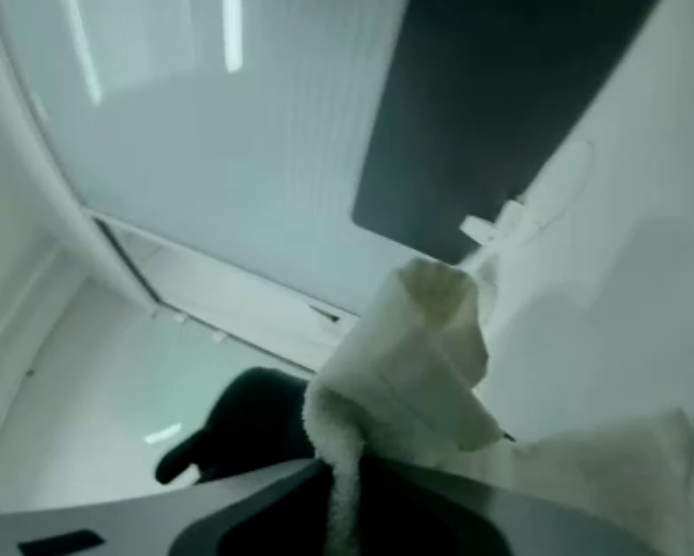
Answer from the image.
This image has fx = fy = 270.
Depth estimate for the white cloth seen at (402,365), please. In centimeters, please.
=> 10.0 centimeters
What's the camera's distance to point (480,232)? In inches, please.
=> 16.3 inches
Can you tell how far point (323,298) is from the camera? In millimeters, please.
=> 828 millimeters
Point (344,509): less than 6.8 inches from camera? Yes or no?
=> yes
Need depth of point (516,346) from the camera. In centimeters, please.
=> 23.5 centimeters
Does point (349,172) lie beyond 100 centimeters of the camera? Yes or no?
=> no
